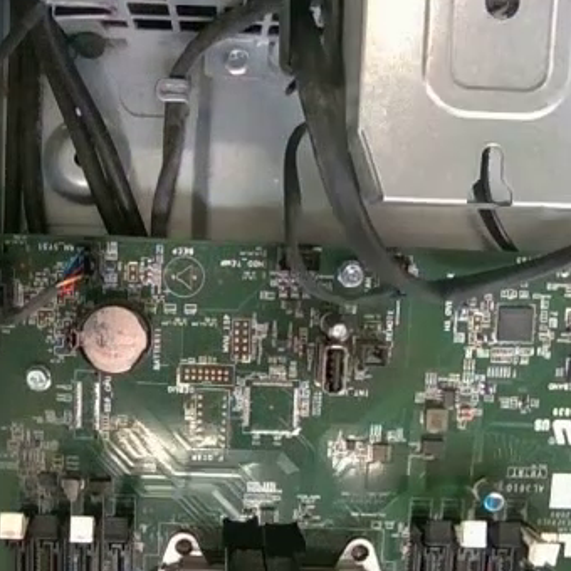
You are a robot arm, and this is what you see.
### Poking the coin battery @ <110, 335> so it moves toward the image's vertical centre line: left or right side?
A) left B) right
A

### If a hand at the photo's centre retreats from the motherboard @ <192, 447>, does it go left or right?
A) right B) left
A

